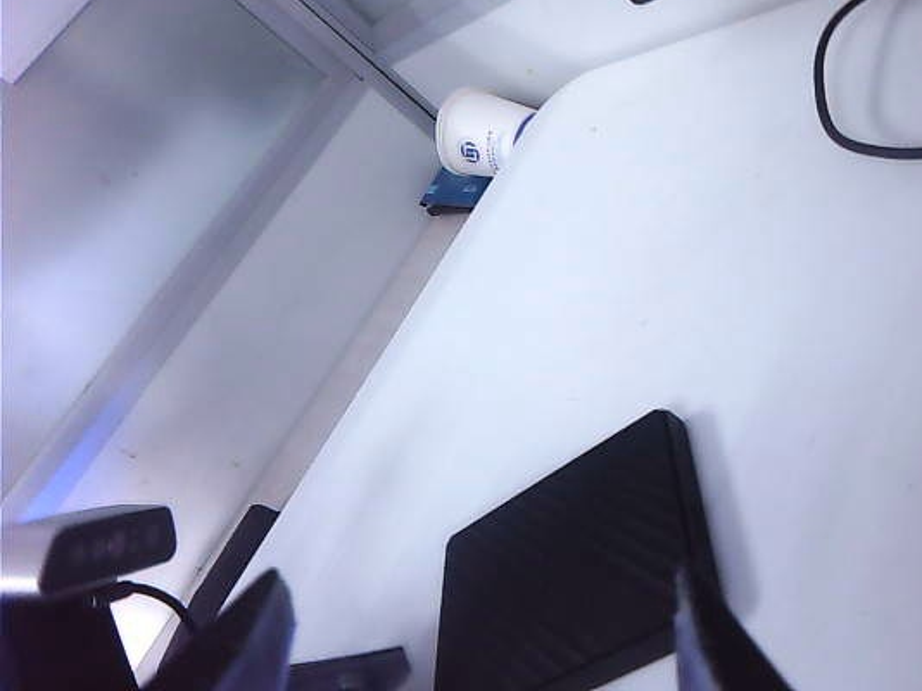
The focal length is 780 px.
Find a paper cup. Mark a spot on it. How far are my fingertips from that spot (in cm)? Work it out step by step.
Where the fingertips would meet: pixel (489, 579), depth ≈ 9.6 cm
Paper cup: pixel (480, 125), depth ≈ 61.0 cm
Ahead = object depth − fingertip depth = 61.0 − 9.6 = 51.4 cm
Right of the fingertips ≈ -5.5 cm
Down from the fingertips ≈ -15.3 cm
Total distance = √(ahead² + right² + down²) = √(51.4² + (-5.5)² + (-15.3)²) = 53.9 cm
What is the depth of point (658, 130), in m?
0.436
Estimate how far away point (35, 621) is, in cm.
25.6
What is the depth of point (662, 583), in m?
0.246
